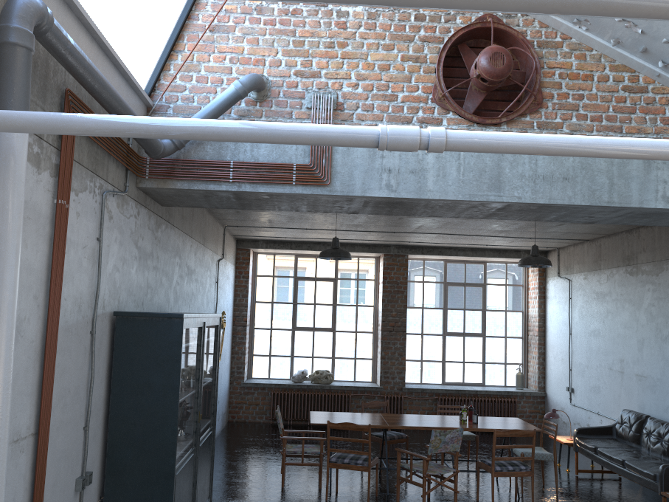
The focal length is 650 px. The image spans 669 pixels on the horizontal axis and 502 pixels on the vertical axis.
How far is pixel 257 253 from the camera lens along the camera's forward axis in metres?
15.0

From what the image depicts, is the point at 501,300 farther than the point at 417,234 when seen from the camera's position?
Yes

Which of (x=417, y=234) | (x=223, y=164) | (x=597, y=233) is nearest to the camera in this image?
(x=223, y=164)

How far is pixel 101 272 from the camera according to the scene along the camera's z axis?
506 centimetres

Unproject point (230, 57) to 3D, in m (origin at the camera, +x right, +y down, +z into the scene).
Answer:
(-0.99, -1.84, 6.20)

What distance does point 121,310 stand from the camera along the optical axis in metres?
5.64

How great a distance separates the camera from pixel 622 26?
5866mm

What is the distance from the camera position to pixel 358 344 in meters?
15.0

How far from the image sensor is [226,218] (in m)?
11.2

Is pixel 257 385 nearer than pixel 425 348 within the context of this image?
Yes

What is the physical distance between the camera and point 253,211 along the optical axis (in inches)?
403

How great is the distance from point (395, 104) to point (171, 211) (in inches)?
115

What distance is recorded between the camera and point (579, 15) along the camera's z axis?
1.59 metres

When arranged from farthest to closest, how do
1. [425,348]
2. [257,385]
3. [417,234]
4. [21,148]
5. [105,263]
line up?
[425,348] → [257,385] → [417,234] → [105,263] → [21,148]

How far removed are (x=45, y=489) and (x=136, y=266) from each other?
239 cm

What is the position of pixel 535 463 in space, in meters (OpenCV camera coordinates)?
(3.33, 3.51, 10.84)

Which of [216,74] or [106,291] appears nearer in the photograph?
[106,291]

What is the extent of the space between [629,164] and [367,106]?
8.24 feet

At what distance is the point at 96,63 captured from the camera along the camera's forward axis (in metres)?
4.68

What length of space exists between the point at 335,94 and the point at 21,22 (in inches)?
137

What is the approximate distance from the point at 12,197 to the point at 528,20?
5164 millimetres

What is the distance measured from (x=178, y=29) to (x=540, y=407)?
37.4 ft

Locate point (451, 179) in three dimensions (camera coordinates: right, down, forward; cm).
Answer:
(109, -67, 607)
